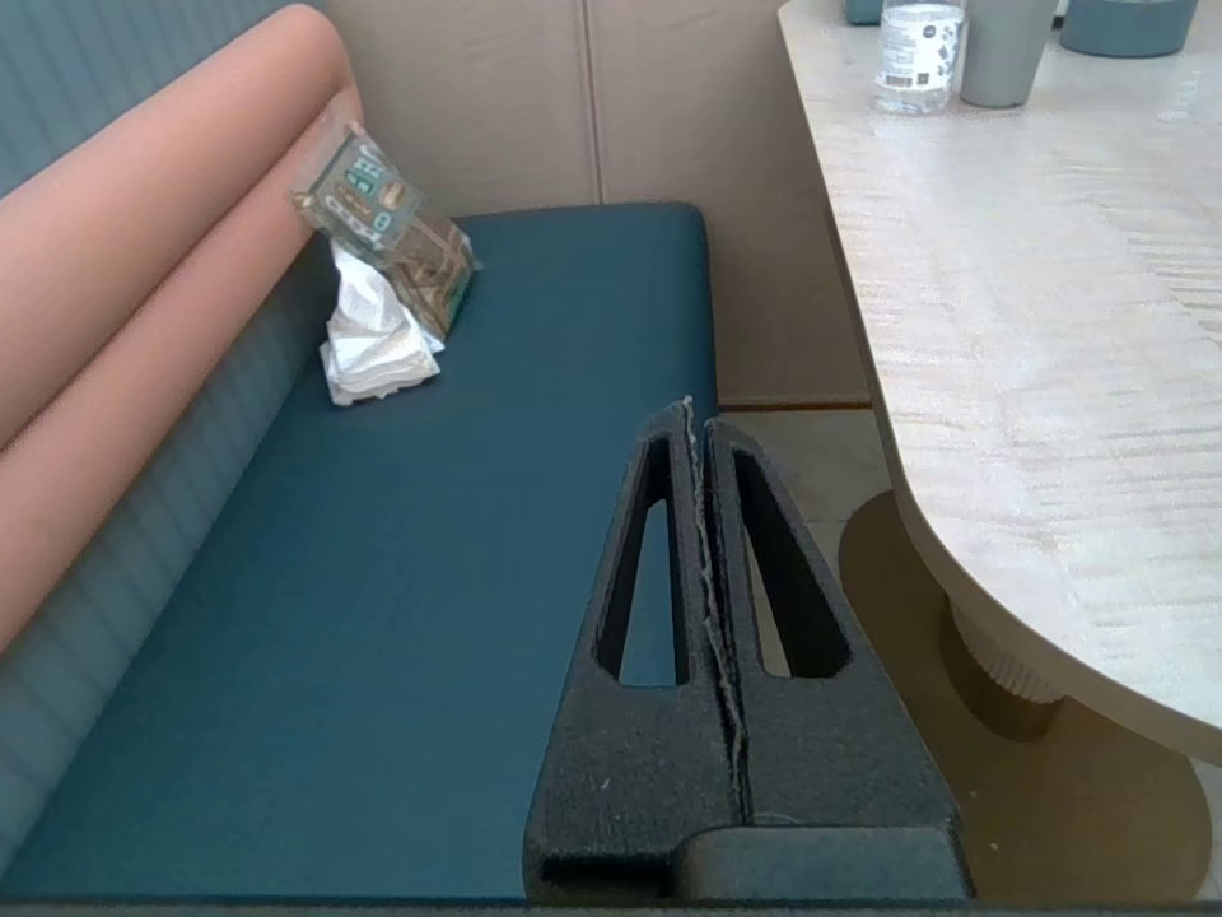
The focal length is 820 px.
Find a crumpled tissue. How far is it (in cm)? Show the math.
Position in the image: (374, 336)
Opposite edges: (328, 324), (430, 337)
Apparent size = sqrt((430 - 328)**2 + (337 - 324)**2) = 103 px
Real size ~ 13.8 cm
Depth = focal length * real size / apparent size = 820 * 13.8 / 103 = 109.9 cm
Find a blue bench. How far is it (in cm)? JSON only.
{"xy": [372, 575], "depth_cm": 81.2}
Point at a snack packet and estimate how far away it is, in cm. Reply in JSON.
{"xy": [388, 222], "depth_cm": 109.7}
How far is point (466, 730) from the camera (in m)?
0.667
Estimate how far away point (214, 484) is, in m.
0.907
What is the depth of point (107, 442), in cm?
67.8
